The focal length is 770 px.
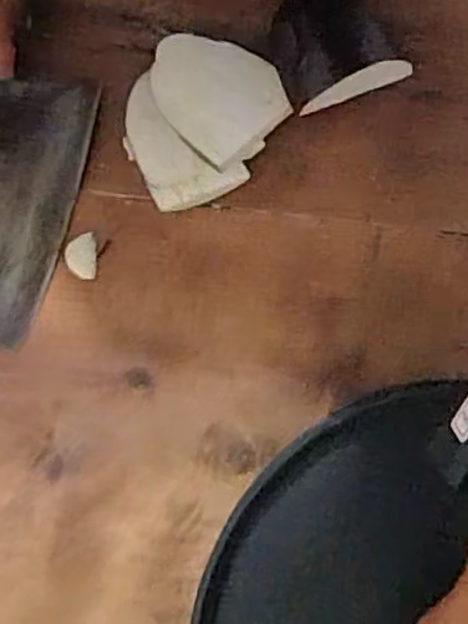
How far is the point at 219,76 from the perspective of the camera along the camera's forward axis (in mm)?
539

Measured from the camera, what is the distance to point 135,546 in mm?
538

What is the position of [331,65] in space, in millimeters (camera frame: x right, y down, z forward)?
(69, -177, 531)

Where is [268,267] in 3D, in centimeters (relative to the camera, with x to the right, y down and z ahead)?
(2.5, -3.2, 55.1)

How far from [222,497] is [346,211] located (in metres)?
0.208

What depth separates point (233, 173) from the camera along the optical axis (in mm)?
533

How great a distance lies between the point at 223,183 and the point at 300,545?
234 mm

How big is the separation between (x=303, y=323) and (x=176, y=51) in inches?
8.47

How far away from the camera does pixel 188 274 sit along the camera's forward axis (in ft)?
1.819

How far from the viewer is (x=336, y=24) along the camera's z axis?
54.2cm

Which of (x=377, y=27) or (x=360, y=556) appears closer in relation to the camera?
(x=360, y=556)

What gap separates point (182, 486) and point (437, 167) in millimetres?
281

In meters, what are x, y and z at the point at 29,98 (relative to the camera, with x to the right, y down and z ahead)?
(-0.149, -0.157, 0.564)

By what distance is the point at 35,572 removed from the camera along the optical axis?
0.540 metres

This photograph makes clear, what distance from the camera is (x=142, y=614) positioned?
0.536 meters

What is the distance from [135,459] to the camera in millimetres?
542

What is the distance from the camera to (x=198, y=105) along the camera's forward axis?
53.1 centimetres

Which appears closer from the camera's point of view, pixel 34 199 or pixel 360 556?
pixel 360 556

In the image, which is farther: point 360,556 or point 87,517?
point 87,517

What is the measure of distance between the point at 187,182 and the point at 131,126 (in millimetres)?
56

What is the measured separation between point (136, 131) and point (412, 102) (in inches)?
7.98
